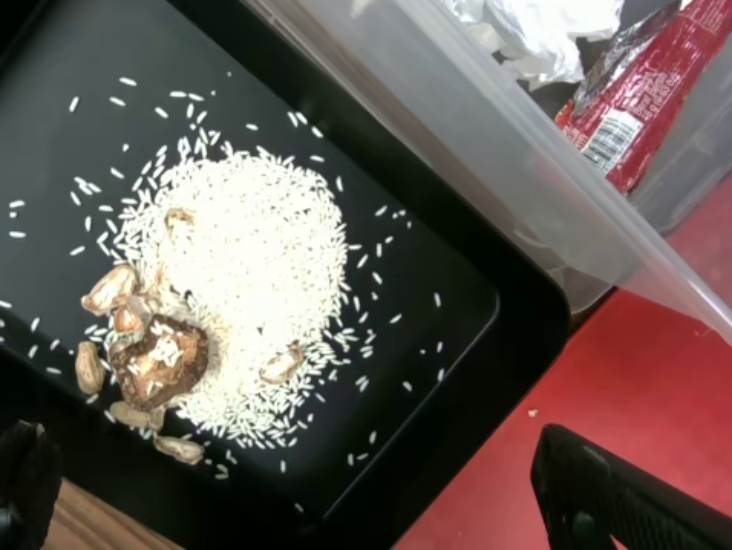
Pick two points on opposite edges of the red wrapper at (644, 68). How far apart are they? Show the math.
Actual span ≈ 4.1 cm
Opposite edges: (610, 48), (687, 95)
Span in the image = √((687 − 610)² + (95 − 48)²) = 90 px
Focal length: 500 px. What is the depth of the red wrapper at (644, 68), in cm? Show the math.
Distance from the camera = focal length × actual span / span in the image = 500 × 4.1 / 90 = 22.8 cm
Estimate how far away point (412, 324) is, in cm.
24.4
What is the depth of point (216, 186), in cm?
21.9
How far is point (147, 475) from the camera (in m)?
0.230
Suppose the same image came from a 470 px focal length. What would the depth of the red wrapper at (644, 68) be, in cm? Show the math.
Distance from the camera = focal length × actual span / span in the image = 470 × 4.1 / 90 = 21.4 cm
